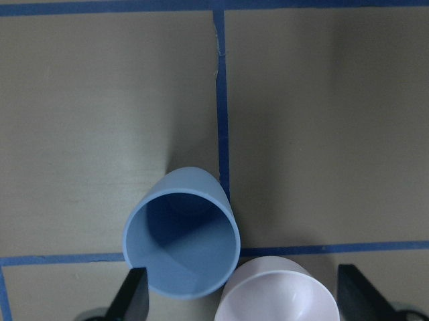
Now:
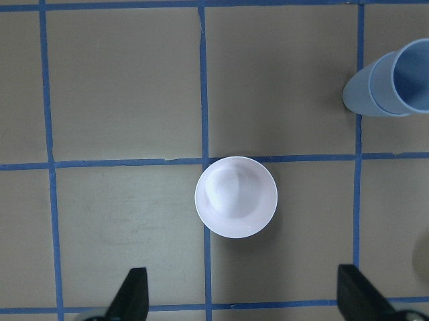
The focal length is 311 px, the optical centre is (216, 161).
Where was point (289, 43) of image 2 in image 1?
[365, 72]
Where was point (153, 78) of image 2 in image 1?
[141, 132]
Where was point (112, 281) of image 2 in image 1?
out of view
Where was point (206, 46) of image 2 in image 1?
[227, 78]
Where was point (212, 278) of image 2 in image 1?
out of view
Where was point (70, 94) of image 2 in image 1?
[8, 160]
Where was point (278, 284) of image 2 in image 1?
out of view
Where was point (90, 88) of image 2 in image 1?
[39, 150]
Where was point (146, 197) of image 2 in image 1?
hidden
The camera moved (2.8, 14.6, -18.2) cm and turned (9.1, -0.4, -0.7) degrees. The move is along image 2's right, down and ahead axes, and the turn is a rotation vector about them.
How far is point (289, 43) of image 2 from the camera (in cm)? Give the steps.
In image 1: (365, 72)
Lens distortion: small
Without the rotation = (365, 72) rotated by (-9.1, 0.4, 0.7) degrees = (364, 125)
Parallax in y = 125 - 43 = 82 px
Pixels from centre = 125 - 161 = -36 px
Depth = (focal length * move down - pixels from centre * move ahead) / parallax = (311 * 14.6 - (-36) * (-18.2)) / 82 = (4540.6 - 655.2) / 82 = 3885.4 / 82 = 47.4 cm
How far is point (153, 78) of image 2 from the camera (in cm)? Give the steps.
In image 1: (141, 132)
Lens distortion: small
Without the rotation = (141, 132) rotated by (-9.1, 0.4, 0.7) degrees = (144, 181)
Parallax in y = 181 - 78 = 103 px
Pixels from centre = 181 - 161 = 20 px
Depth = (focal length * move down - pixels from centre * move ahead) / parallax = (311 * 14.6 - 20 * (-18.2)) / 103 = (4540.6 - (-364)) / 103 = 4904.6 / 103 = 47.6 cm
